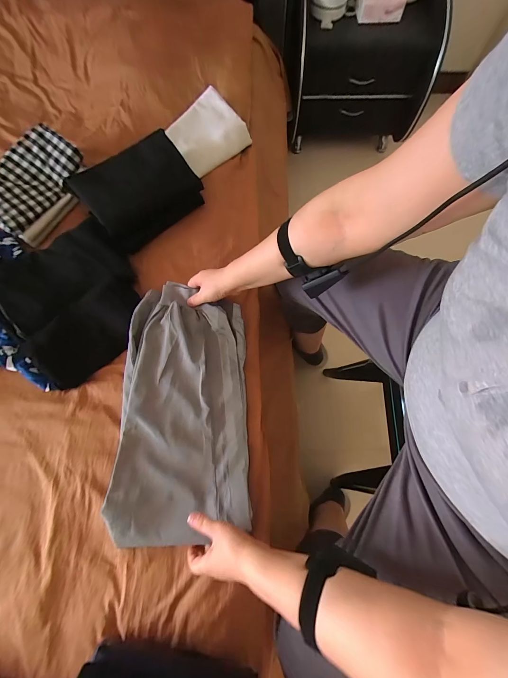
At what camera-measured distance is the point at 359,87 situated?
112.5cm

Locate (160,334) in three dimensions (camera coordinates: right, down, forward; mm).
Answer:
(-185, -10, 555)

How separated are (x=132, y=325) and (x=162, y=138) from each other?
0.419 m

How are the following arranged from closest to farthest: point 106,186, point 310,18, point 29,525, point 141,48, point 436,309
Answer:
1. point 436,309
2. point 29,525
3. point 106,186
4. point 141,48
5. point 310,18

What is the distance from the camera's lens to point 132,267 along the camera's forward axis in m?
0.656

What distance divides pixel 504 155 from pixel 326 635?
436mm

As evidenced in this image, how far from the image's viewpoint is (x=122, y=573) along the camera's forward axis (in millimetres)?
459

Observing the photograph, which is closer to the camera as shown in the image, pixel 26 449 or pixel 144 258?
pixel 26 449

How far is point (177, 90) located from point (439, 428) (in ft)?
3.423

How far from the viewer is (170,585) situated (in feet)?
1.483

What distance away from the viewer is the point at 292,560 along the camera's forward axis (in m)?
0.341

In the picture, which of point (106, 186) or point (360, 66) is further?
point (360, 66)

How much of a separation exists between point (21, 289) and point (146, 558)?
0.561m

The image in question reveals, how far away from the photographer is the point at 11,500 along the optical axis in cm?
49.7

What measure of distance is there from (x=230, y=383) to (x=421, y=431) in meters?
0.321

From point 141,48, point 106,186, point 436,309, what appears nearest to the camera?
point 436,309

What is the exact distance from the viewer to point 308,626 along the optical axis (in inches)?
11.90

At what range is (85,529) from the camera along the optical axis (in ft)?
1.587

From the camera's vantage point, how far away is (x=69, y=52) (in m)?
0.787

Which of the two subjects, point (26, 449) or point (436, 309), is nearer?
point (436, 309)

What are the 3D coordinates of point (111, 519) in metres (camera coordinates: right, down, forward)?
(-0.233, 0.295, 0.458)

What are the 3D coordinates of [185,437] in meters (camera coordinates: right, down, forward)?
(-0.124, 0.181, 0.512)

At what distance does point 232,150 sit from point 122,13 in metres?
0.461
